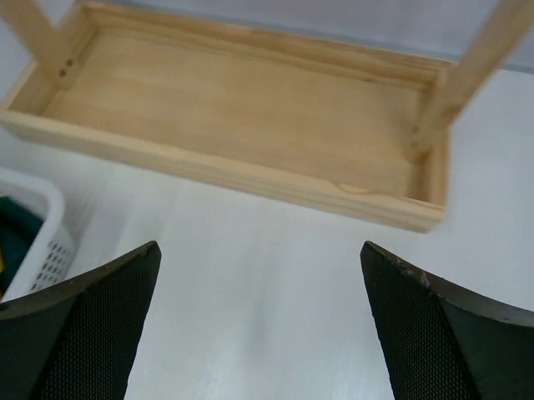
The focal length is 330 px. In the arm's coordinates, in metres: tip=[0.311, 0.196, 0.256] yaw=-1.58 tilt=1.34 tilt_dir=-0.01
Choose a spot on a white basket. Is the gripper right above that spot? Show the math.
White basket: at (45, 266)
Where the gripper would land: (266, 318)
Error right in the picture ~ -0.219 m
Error up in the picture ~ 0.040 m
Picture right, in the arm's axes = (cos(yaw), sin(yaw)) = (cos(-1.58), sin(-1.58)) = (-0.009, -1.000)
Picture up, in the arm's axes = (-sin(yaw), cos(yaw)) = (1.000, -0.009)
Move = error right * picture right + error up * picture up = -0.219 * (-0.009, -1.000) + 0.040 * (1.000, -0.009) = (0.042, 0.219) m
Goal = tip + move = (0.311, 0.196) + (0.042, 0.219) = (0.353, 0.415) m
Distance to move = sqrt(0.042**2 + 0.219**2) = 0.223 m
Lined up (within 0.02 m)? 0.223 >= 0.02, so no
